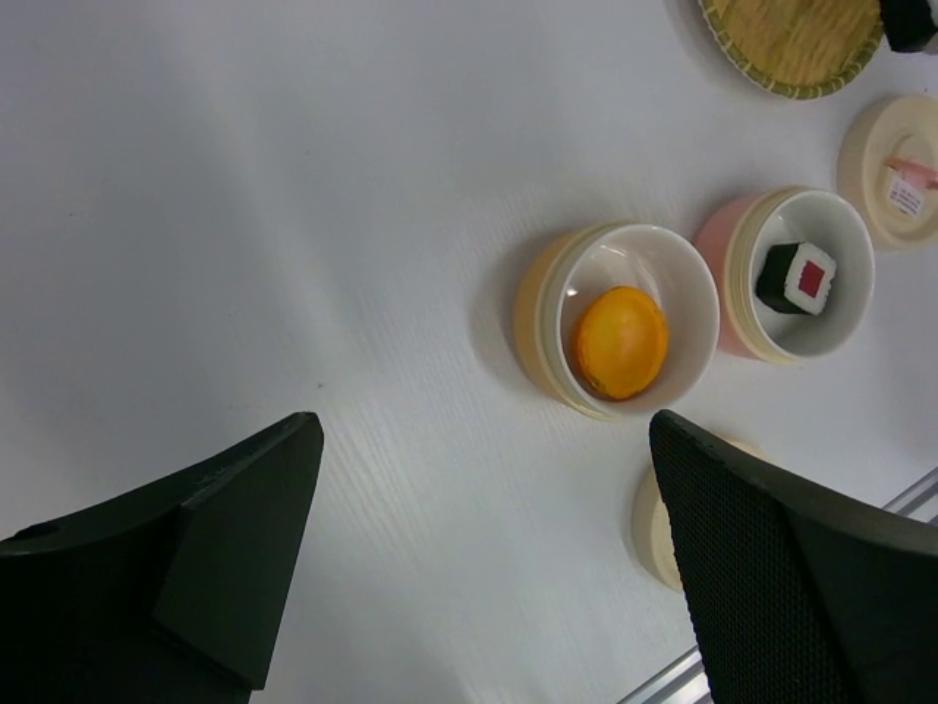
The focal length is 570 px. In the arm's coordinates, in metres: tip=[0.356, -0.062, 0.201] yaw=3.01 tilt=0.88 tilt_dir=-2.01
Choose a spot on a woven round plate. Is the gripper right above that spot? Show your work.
Woven round plate: pixel (799, 50)
Going straight down, the gripper lands at: (373, 372)
Gap right in the picture: about 0.293 m
Gap up in the picture: about 0.215 m
Picture right, in the arm's axes = (cos(yaw), sin(yaw)) = (cos(3.01), sin(3.01)) = (-0.991, 0.131)
Picture up, in the arm's axes = (-sin(yaw), cos(yaw)) = (-0.131, -0.991)
Move = gap right * picture right + gap up * picture up = 0.293 * (-0.991, 0.131) + 0.215 * (-0.131, -0.991) = (-0.319, -0.175) m
Target = tip + move = (0.356, -0.062) + (-0.319, -0.175) = (0.037, -0.237) m
Length of the move = sqrt((-0.319)^2 + (-0.175)^2) = 0.364 m
Lined up (within 0.02 m)? 0.364 >= 0.02, so no
